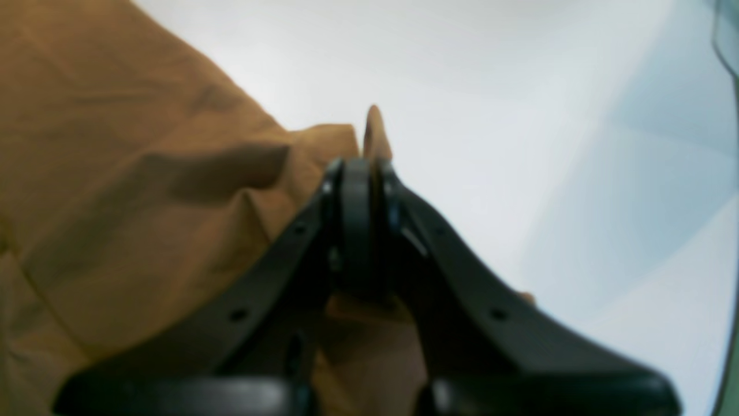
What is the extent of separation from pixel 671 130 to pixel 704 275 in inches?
4.77

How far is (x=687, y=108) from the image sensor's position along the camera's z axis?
275 millimetres

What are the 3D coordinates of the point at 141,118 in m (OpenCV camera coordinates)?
(-0.138, -0.054, 0.190)

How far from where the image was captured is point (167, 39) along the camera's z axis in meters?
0.208

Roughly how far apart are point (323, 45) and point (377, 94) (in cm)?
5.5

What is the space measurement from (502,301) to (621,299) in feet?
0.688

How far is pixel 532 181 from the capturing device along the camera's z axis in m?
0.226

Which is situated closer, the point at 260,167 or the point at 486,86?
the point at 260,167

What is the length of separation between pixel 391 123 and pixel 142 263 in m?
0.167

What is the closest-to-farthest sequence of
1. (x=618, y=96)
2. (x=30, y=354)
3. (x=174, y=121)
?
(x=30, y=354)
(x=174, y=121)
(x=618, y=96)

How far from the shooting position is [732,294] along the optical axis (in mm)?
224

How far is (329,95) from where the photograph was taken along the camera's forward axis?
0.222 meters

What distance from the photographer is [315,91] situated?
22.1cm

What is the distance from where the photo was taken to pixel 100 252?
0.493 ft

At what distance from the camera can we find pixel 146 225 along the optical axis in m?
0.156

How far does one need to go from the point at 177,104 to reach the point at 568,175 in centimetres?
27.2

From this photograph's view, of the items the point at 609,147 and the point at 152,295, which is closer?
the point at 152,295

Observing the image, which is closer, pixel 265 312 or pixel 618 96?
pixel 265 312

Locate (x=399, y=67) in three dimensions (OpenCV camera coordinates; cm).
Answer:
(2.2, -10.7, 23.9)

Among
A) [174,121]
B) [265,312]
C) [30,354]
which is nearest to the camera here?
[265,312]

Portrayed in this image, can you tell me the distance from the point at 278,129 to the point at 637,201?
262mm

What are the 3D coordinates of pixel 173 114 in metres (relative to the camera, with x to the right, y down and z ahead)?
(-0.121, -0.058, 0.194)

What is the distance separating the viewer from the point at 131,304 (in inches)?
5.72
